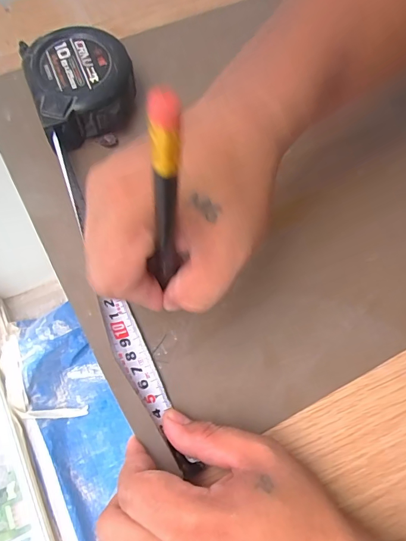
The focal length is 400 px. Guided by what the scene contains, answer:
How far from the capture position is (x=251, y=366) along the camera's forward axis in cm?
26.3

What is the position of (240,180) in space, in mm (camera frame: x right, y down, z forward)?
(16, -39, 182)

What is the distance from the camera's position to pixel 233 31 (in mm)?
415

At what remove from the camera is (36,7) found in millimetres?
407

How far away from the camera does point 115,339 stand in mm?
255

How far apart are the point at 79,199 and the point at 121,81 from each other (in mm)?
95

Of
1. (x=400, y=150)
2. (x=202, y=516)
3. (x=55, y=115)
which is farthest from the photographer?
(x=400, y=150)

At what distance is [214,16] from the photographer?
41.6 cm

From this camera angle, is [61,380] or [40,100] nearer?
[40,100]

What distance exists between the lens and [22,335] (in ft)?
2.78

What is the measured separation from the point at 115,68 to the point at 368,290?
25.0 centimetres

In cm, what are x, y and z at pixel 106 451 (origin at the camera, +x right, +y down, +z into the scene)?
(-19.8, 37.3, 78.9)

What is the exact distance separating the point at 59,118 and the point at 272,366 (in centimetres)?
23.4

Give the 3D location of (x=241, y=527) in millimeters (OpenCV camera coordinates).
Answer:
(17, 111, 165)

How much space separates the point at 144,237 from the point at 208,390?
12.2 cm

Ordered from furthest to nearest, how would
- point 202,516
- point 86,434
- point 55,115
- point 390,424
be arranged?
point 86,434 > point 55,115 > point 390,424 > point 202,516

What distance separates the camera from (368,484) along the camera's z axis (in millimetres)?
241

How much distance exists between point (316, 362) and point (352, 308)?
50 millimetres

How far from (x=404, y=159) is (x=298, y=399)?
0.22 metres

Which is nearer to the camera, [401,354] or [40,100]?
[401,354]

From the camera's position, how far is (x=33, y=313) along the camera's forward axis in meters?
0.92

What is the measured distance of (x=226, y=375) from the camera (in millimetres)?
259

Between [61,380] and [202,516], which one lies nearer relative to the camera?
[202,516]
